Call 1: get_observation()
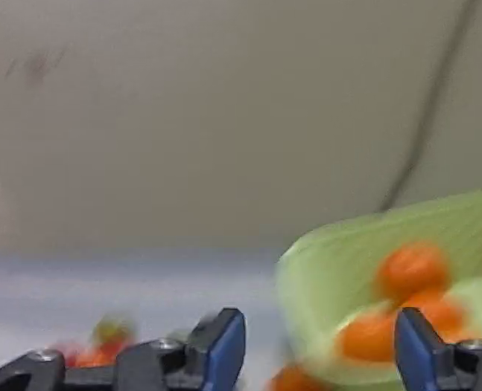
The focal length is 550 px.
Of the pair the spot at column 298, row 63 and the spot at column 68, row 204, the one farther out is the spot at column 68, row 204.
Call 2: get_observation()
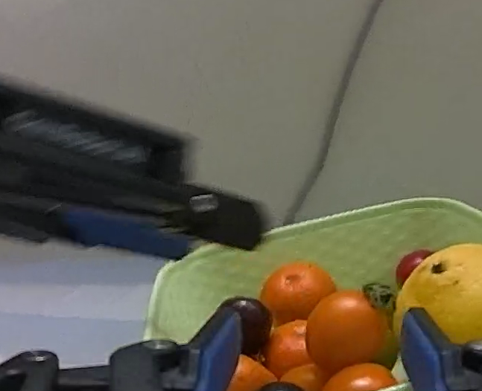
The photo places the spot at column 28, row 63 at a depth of 524 millimeters.
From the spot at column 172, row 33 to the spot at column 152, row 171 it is 340 millimeters.
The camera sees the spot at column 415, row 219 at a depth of 308 millimeters.
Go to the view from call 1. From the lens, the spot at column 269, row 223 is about 516 millimeters away.
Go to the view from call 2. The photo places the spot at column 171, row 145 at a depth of 146 millimeters.
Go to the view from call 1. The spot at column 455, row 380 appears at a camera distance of 92 millimeters.
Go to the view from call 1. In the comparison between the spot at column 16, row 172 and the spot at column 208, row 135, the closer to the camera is the spot at column 208, row 135.
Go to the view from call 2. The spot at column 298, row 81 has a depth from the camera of 428 millimeters.
